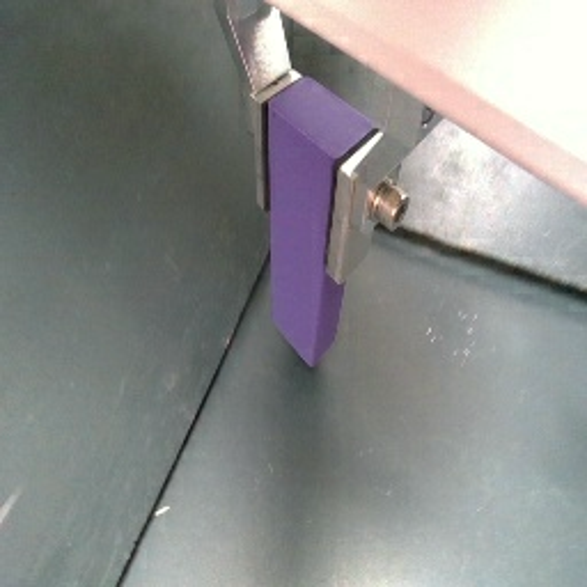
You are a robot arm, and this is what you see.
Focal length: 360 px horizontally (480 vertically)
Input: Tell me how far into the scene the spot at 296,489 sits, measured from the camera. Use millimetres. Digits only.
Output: 177
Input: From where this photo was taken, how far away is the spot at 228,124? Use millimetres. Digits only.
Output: 225
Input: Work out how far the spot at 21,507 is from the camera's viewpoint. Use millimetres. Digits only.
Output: 133
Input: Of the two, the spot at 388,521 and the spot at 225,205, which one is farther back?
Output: spot at 225,205
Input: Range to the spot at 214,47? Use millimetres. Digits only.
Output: 225
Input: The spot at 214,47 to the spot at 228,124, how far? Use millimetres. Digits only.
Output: 38
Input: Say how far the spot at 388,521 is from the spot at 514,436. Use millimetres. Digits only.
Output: 78
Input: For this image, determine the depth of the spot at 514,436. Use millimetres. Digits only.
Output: 188
